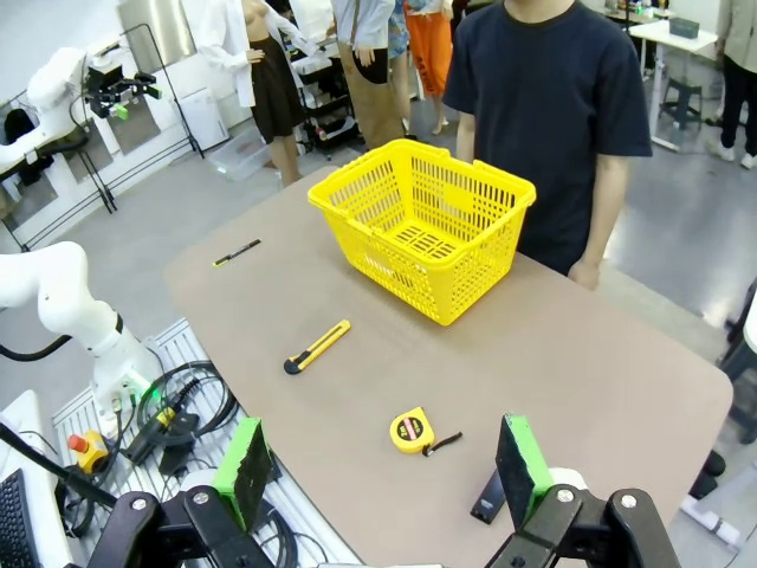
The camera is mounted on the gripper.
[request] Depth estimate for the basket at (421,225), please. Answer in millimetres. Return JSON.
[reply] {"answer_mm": 938}
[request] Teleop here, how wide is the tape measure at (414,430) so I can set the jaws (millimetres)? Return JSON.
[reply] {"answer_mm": 58}
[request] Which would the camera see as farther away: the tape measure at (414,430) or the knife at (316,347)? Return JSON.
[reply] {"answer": "knife"}
